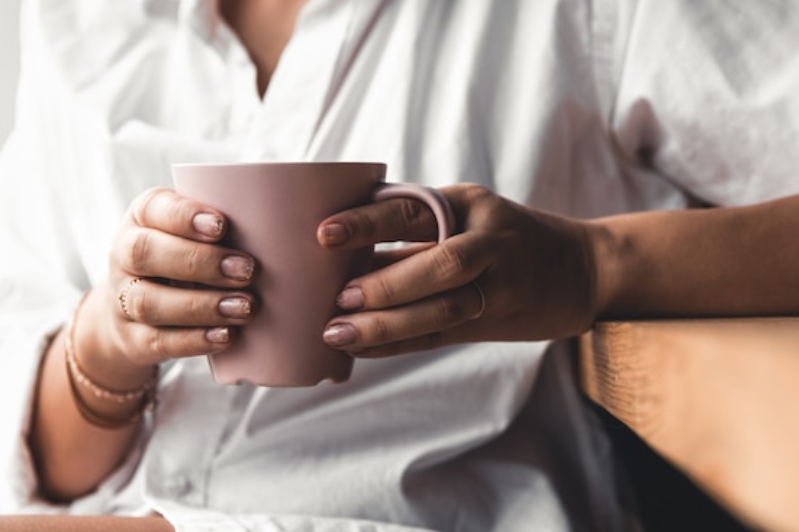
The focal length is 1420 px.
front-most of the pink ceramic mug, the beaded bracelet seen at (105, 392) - The pink ceramic mug
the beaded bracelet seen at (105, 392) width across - 5 centimetres
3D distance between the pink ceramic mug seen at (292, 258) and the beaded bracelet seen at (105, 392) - 19 centimetres
